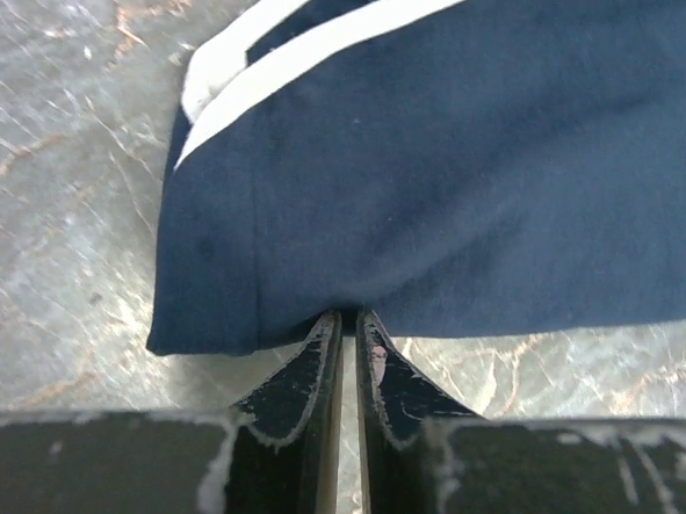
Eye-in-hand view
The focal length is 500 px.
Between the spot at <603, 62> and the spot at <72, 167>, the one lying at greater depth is the spot at <603, 62>.
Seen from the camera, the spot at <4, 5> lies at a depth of 128 mm.
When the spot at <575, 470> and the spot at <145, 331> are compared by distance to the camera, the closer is the spot at <575, 470>.
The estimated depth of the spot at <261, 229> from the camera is 143 mm.
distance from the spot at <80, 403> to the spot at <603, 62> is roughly 188 mm
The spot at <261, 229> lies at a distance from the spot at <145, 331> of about 44 mm.
